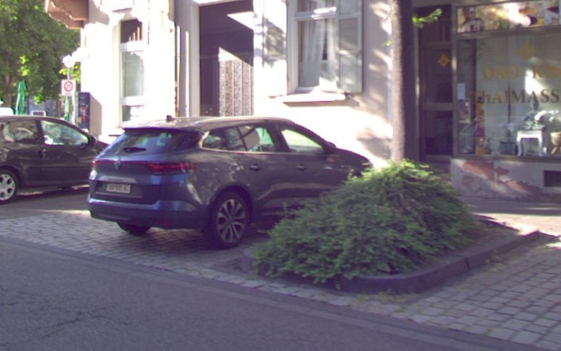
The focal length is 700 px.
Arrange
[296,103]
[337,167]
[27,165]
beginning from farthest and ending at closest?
[296,103] > [27,165] > [337,167]

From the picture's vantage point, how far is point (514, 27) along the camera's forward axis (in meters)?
11.9

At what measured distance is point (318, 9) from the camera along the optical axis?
14844mm

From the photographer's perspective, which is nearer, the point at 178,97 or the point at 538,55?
the point at 538,55

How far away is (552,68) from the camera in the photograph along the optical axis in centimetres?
1235

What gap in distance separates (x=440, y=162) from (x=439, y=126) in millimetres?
966

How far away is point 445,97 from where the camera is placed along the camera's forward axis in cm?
1550

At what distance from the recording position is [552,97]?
1234cm

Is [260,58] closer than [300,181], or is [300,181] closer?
[300,181]

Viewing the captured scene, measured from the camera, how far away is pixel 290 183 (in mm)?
8727

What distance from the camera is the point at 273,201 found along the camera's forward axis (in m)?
8.70

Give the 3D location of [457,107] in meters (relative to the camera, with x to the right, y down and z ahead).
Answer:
(3.98, -1.50, 16.03)

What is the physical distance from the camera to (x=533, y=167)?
38.9 ft

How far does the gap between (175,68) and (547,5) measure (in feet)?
28.0

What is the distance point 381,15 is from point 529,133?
338 centimetres

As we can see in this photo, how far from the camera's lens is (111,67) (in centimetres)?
1824

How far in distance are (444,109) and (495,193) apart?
12.2 ft

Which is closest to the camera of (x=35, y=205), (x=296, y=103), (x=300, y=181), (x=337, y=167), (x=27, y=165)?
(x=300, y=181)

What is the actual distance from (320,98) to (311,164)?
219 inches

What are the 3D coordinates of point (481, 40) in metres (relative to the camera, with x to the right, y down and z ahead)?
(3.49, -2.29, 12.25)

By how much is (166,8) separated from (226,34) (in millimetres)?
1943

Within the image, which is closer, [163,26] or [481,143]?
[481,143]

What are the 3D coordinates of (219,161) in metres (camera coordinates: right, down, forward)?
(-0.69, -0.16, 7.99)
